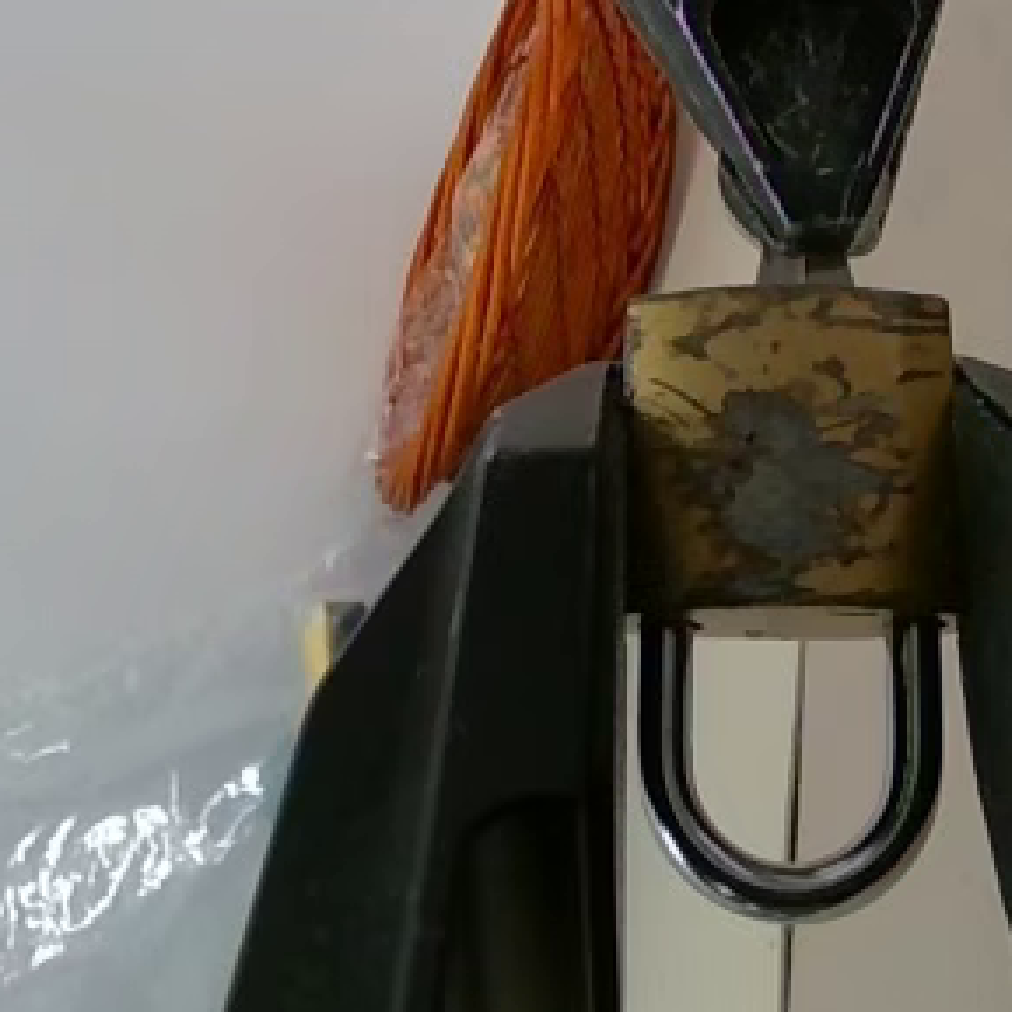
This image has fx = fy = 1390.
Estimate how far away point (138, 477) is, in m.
0.667
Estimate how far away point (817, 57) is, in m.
0.099
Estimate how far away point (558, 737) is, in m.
0.061
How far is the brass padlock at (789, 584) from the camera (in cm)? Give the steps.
Actual size ≈ 4.3 cm
Opposite edges: (789, 288), (789, 919)
Apparent size = 919 − 288 = 631 px
Distance = focal length × actual size ÷ apparent size = 1390 × 4.3 ÷ 631 = 9.5 cm
